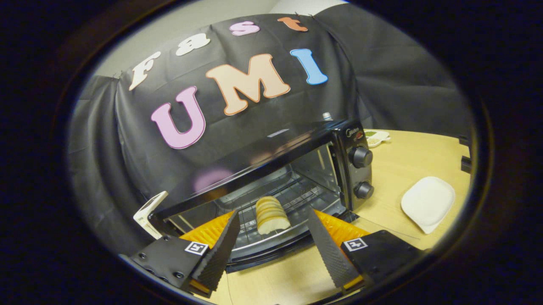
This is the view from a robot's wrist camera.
[INFO] range to the spot at [303, 62] (cm): 61
[INFO] the spot at [376, 90] range from camera (cm): 63
[INFO] foreground pick, the spot at [168, 137] vs the spot at [328, 66]: spot at [168, 137]
[INFO] Euclidean distance the spot at [376, 90] to the spot at [303, 62] (cm): 53
[INFO] point-to-point distance the spot at [328, 66]–the spot at [267, 183] (cm): 87
[INFO] range to the spot at [335, 85] (cm): 68
[INFO] straight-line distance the spot at [335, 85] to the spot at [168, 137] (cm): 100
